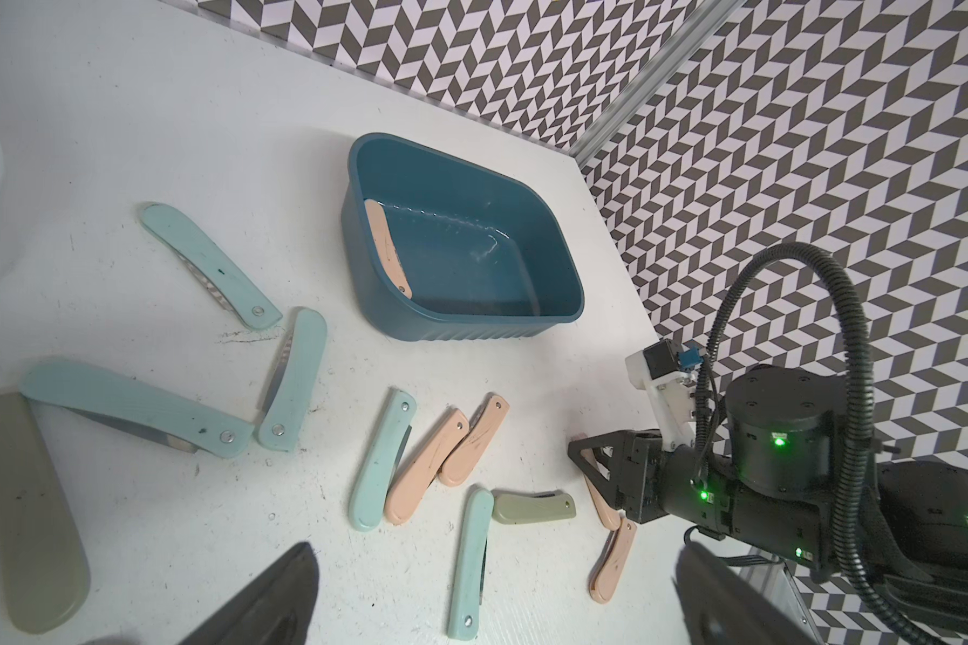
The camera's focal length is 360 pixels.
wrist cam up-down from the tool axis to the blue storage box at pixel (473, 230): Up by 0.7 cm
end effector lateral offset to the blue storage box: Left by 0.8 cm
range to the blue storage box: 43.9 cm
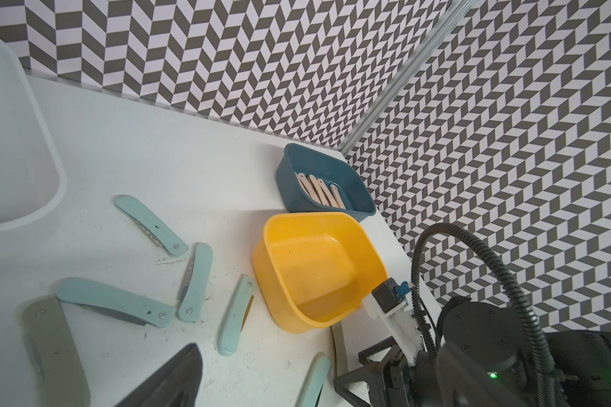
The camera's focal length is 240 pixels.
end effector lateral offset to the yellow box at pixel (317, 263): Right by 1.9 cm
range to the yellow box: 45.1 cm
